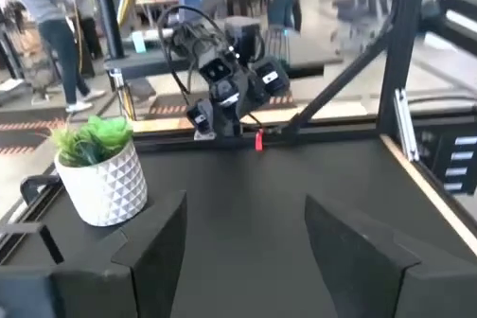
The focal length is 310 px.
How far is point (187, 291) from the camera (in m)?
0.409
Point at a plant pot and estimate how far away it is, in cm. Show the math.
Location: (106, 185)
Endpoints: (68, 192), (144, 178)
Apparent size = sqrt((144 - 68)^2 + (192 - 178)^2) = 77 px
True size: about 12.6 cm
Distance = focal length * true size / apparent size = 310 * 12.6 / 77 = 50.7 cm
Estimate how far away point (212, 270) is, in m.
0.433
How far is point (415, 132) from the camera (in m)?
0.684
